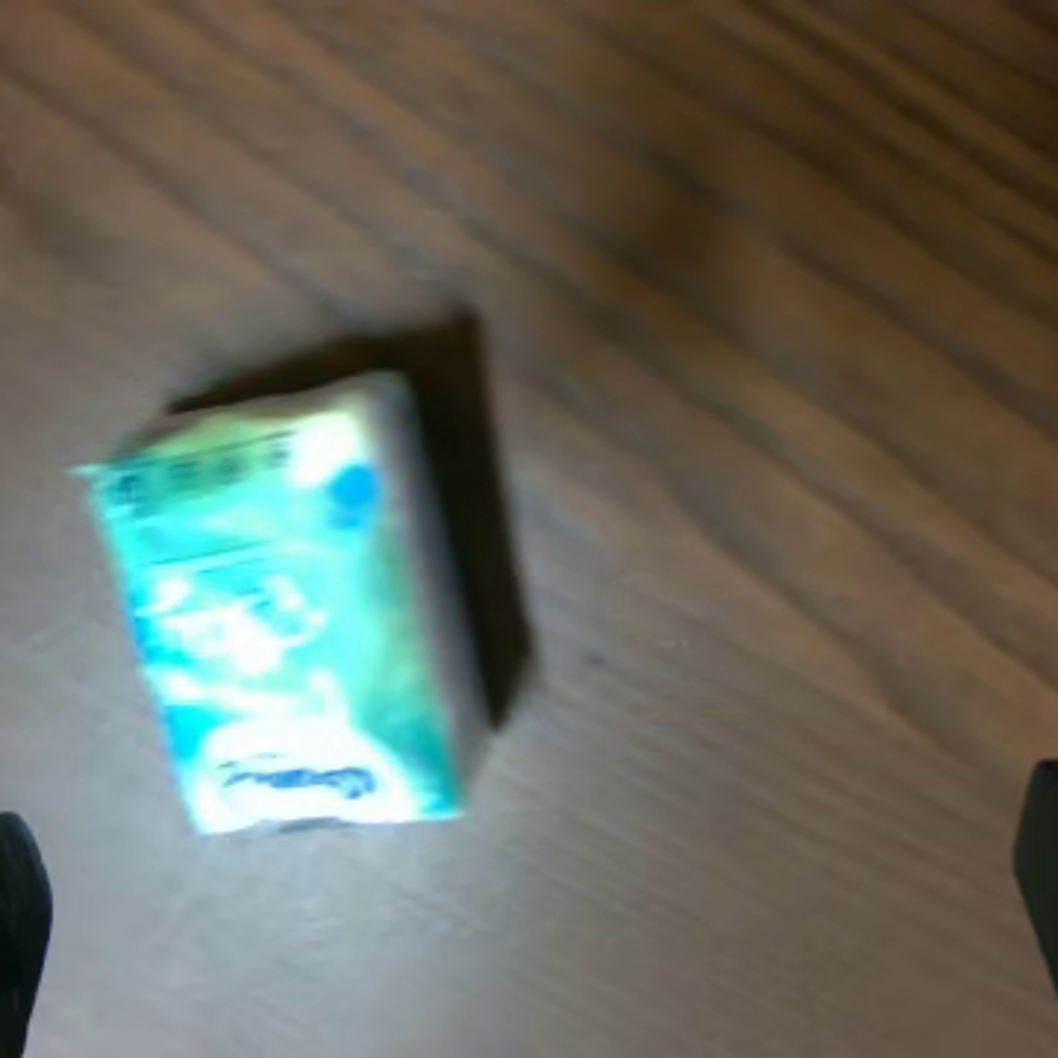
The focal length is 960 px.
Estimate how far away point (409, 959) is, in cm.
20.1
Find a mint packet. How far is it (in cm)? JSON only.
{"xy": [265, 515], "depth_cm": 14.0}
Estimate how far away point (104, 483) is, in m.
0.143
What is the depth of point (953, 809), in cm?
17.5
